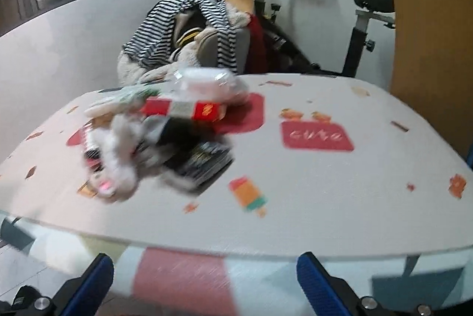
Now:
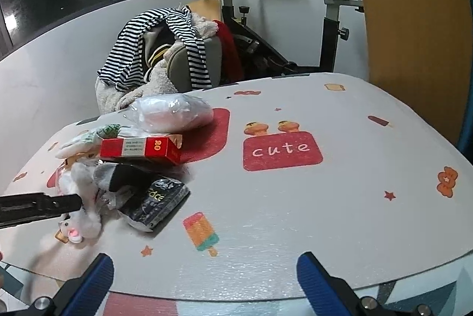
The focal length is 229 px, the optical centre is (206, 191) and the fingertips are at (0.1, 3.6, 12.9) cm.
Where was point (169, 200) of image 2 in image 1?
[214, 163]
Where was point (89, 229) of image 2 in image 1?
[125, 182]
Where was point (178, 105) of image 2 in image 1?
[226, 78]
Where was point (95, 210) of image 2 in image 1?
[131, 166]
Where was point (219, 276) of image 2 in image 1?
[269, 234]
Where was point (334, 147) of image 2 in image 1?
[362, 141]
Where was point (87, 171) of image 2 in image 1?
[130, 125]
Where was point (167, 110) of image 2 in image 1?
[214, 82]
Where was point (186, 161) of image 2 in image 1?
[226, 133]
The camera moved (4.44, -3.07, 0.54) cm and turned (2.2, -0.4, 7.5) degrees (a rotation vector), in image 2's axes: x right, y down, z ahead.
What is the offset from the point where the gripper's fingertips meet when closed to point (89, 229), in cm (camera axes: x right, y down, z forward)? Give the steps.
Same point in image 1: (125, 182)
Lens distortion: too large to triangulate
Depth by eye: about 22.6 cm
Right of the camera: about -12.8 cm
Down from the camera: about 4.1 cm
From the fingertips = (right, down, depth) - fingertips = (-12.8, 4.1, 22.6) - (0.1, 3.6, 12.9) = (-12.9, 0.5, 9.7) cm
Would closing now pinch that exact spot? no
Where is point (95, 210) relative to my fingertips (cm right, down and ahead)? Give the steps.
Same point in image 1: (131, 166)
Lens distortion: too large to triangulate
Depth by eye: about 24.3 cm
Right of the camera: about -12.8 cm
Down from the camera: about 2.2 cm
From the fingertips = (right, down, depth) - fingertips = (-12.8, 2.2, 24.3) - (0.1, 3.6, 12.9) = (-12.9, -1.4, 11.4) cm
Would closing now pinch that exact spot? no
